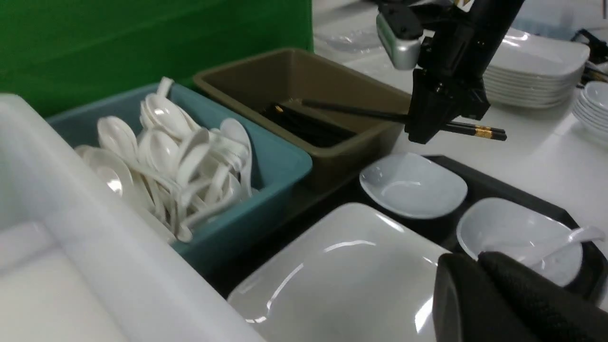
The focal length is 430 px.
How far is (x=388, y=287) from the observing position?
46.5 cm

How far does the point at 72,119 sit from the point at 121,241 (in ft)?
1.014

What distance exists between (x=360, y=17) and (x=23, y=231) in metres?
1.106

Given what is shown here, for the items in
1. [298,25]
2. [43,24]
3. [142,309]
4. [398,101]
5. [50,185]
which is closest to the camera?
[142,309]

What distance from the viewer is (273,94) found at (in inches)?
30.88

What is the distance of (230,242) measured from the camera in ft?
1.495

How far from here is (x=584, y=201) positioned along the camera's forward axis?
2.013ft

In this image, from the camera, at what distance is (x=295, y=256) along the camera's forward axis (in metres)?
0.480

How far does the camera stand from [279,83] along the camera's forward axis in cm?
78.5

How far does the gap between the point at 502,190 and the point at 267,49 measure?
18.26 inches

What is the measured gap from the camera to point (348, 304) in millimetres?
445

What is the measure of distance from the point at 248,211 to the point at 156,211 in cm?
9.5

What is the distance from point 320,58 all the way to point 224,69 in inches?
6.79

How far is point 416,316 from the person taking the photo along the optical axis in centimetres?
43.7

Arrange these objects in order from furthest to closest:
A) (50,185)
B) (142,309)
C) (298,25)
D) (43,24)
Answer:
1. (298,25)
2. (43,24)
3. (50,185)
4. (142,309)

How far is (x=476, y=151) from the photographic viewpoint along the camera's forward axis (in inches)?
28.30

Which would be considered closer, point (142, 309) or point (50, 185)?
point (142, 309)

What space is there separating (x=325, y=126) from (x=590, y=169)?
0.425 metres

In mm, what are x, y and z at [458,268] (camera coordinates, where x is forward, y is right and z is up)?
(105, 37, -23)

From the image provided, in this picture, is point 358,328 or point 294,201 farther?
point 294,201

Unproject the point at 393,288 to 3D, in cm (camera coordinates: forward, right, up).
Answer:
(46.4, 9.5, -12.1)

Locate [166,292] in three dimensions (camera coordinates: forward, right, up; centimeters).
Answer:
(28.3, -9.1, -7.7)

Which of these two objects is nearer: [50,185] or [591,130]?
[50,185]
